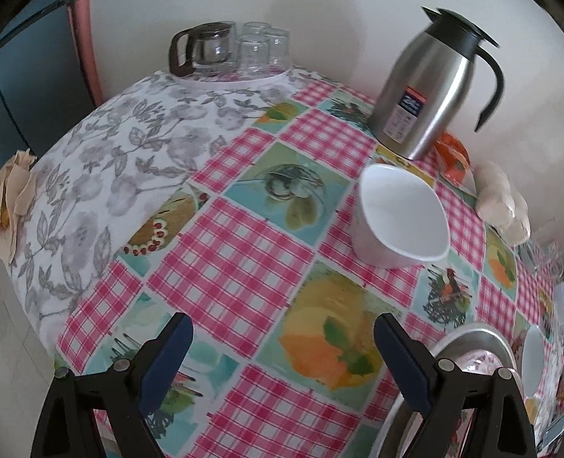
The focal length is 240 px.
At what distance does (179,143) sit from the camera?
0.959 feet

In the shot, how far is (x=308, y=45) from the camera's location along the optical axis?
0.438 metres

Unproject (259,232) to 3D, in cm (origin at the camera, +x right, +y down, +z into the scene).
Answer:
(-2.3, 0.3, 24.1)

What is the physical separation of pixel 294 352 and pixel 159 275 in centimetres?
14.5

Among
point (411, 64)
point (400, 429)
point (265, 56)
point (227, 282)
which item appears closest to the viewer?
point (400, 429)

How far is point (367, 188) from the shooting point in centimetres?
24.1

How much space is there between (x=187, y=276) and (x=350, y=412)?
0.201 metres

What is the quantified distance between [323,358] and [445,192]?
326 mm

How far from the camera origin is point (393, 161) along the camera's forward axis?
0.341m

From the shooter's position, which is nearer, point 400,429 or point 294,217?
point 400,429

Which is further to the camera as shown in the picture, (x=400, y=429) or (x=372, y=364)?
(x=372, y=364)

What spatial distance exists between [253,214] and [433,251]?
0.191 metres

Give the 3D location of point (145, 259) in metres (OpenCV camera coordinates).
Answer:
(-0.136, 0.028, 0.209)

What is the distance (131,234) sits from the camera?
220 millimetres

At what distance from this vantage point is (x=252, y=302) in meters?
0.206

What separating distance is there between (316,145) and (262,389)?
0.304 m

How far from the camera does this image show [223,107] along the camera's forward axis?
13.62 inches

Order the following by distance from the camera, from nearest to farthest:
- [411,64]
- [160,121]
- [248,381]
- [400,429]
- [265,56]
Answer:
[400,429] < [248,381] < [411,64] < [160,121] < [265,56]

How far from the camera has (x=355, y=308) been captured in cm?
21.6

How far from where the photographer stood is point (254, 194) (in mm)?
265

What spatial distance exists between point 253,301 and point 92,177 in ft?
0.914

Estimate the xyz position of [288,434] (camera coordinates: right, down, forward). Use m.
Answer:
(0.005, 0.174, 0.148)

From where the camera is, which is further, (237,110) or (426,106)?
(237,110)
